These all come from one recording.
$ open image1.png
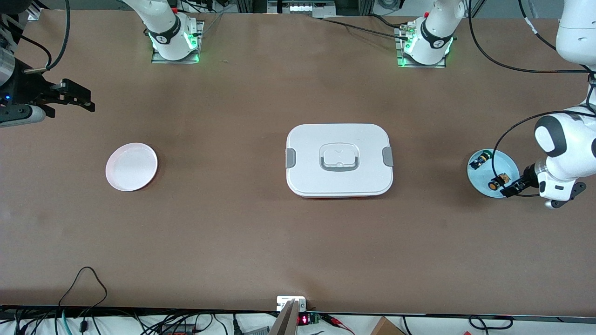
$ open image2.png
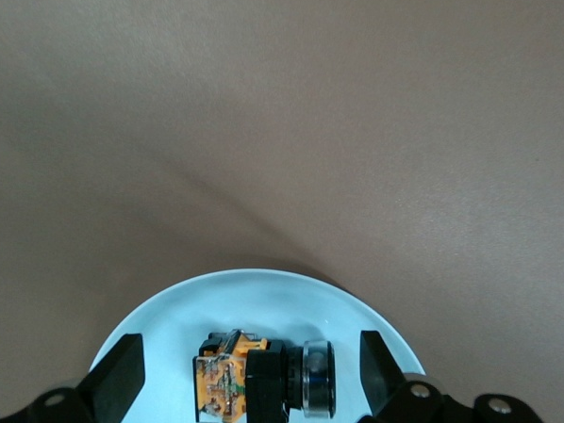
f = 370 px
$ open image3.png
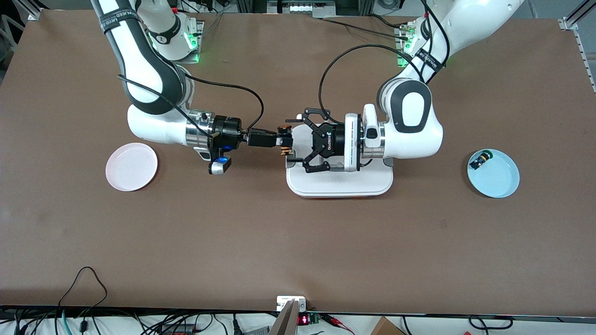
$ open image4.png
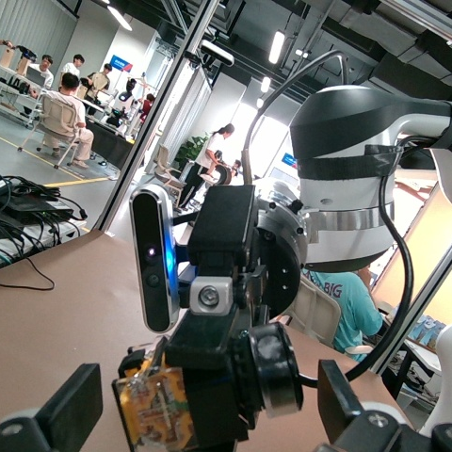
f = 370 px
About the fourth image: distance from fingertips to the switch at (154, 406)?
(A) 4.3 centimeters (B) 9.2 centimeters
A
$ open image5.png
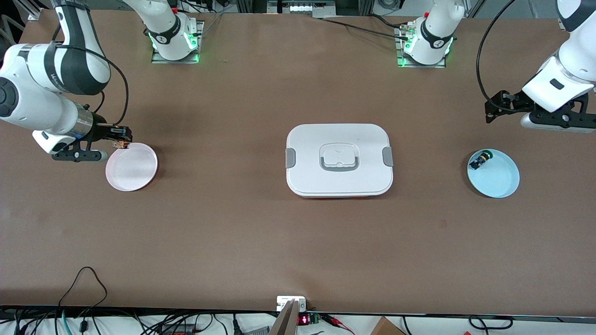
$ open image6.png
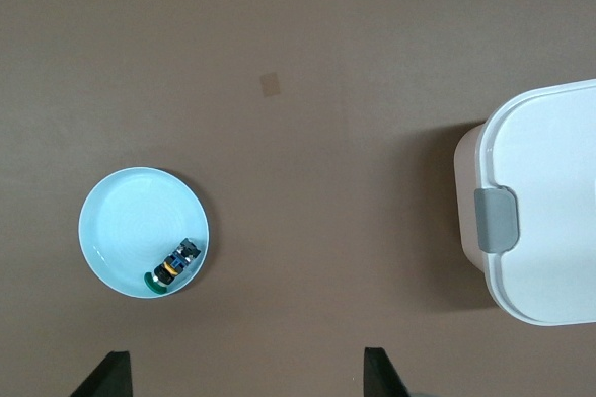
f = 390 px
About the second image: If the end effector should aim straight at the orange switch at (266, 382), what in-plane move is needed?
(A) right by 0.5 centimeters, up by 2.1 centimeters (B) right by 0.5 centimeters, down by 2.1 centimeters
B
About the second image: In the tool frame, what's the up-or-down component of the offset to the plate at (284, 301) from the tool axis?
up by 0.7 centimeters
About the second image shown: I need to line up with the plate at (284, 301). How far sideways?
right by 1.4 centimeters
